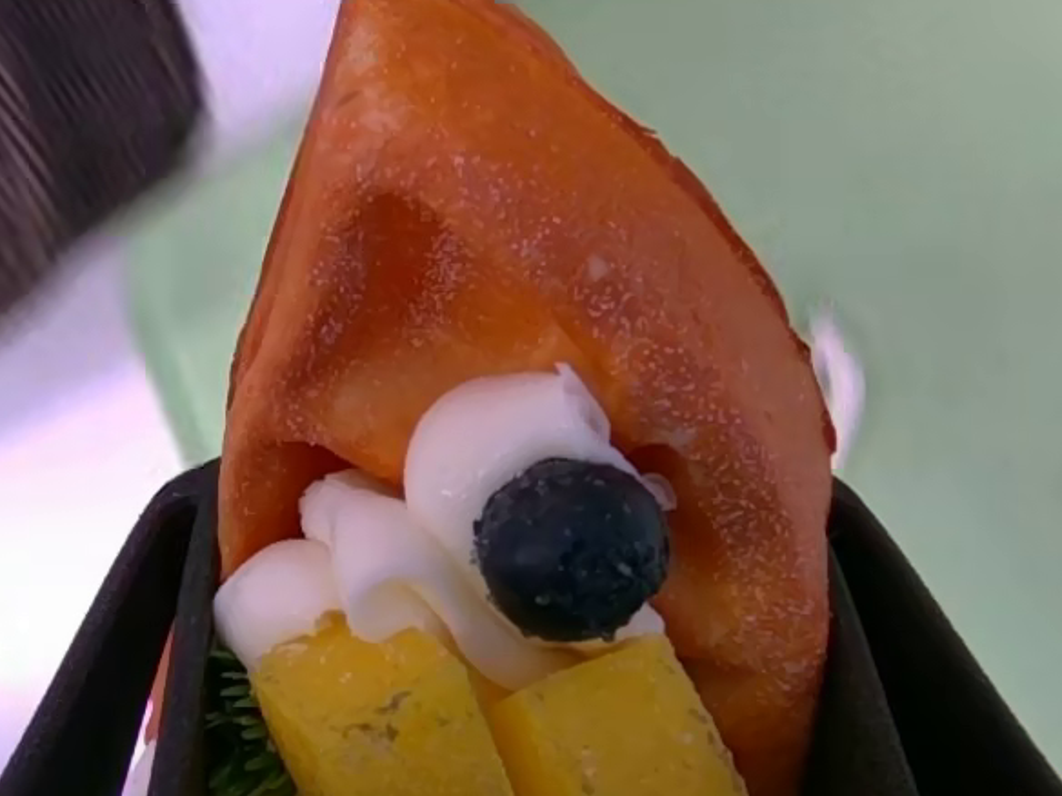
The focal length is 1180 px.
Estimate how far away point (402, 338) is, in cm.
9.6
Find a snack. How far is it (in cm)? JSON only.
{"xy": [528, 471], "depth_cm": 8.6}
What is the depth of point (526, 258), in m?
0.090
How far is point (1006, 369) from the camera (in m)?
0.256
